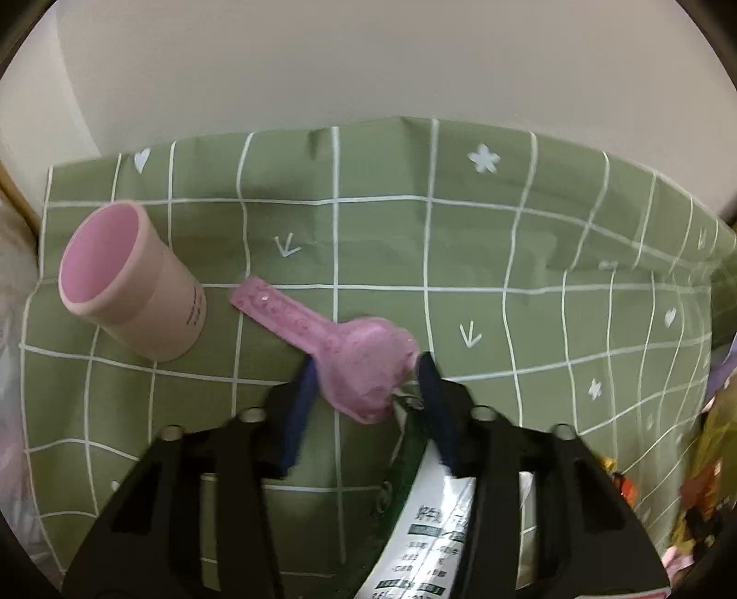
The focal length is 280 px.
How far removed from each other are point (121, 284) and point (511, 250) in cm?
17.7

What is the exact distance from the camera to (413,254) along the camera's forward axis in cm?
14.4

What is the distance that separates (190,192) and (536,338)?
203mm

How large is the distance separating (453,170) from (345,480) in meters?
0.145

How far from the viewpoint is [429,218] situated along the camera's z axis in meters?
0.134

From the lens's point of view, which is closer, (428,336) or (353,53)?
(353,53)

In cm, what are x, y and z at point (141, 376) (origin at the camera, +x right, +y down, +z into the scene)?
(-10.8, 3.9, 10.1)

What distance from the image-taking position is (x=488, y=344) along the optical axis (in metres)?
0.135

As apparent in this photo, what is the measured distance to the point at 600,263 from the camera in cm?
13.0

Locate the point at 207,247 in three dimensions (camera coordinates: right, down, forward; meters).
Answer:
(-0.082, -0.025, 0.130)

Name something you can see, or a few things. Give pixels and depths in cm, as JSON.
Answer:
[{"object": "pink scoop", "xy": [322, 341], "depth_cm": 11.8}, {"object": "pink cup", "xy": [133, 281], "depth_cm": 7.4}, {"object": "milk carton", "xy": [428, 516], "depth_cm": 6.8}]

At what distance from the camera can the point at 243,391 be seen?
0.109 meters

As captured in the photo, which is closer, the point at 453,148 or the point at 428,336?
the point at 453,148

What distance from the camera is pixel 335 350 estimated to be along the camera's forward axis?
4.62 inches

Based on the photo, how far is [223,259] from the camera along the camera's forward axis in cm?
13.1

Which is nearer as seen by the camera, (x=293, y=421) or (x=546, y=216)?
(x=293, y=421)

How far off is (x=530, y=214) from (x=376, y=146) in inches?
3.32

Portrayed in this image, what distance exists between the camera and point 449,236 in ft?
0.457
